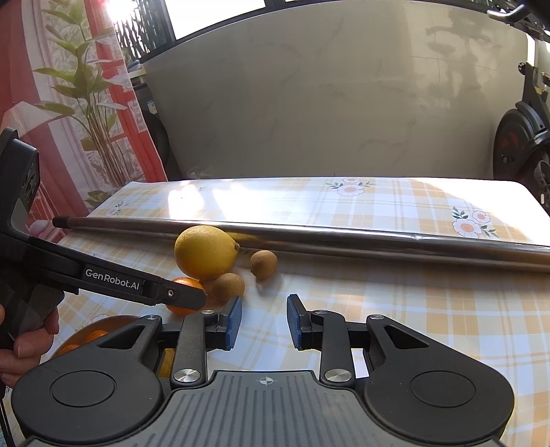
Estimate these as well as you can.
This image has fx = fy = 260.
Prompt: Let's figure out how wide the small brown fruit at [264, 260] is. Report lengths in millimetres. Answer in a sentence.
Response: I'd put it at 25 mm.

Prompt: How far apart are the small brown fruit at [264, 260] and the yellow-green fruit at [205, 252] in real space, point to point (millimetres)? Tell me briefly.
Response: Just about 55 mm.

